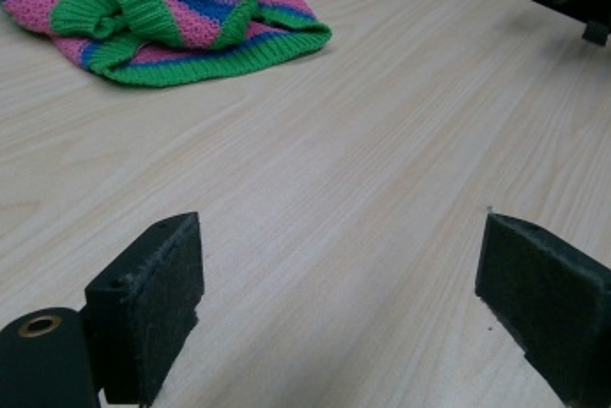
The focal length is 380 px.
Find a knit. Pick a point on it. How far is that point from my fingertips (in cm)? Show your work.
Where the fingertips would meet: pixel (340, 237), depth ≈ 11.4 cm
Knit: pixel (152, 43), depth ≈ 22.9 cm
Ahead = object depth - fingertip depth = 22.9 - 11.4 = 11.5 cm
Right of the fingertips ≈ -10.2 cm
Down from the fingertips ≈ -10.9 cm
Straight-line distance = √(ahead² + right² + down²) = √(11.5² + (-10.2)² + (-10.9)²) = 18.8 cm
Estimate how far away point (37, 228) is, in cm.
14.7
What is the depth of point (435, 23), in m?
0.31
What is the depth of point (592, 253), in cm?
18.7
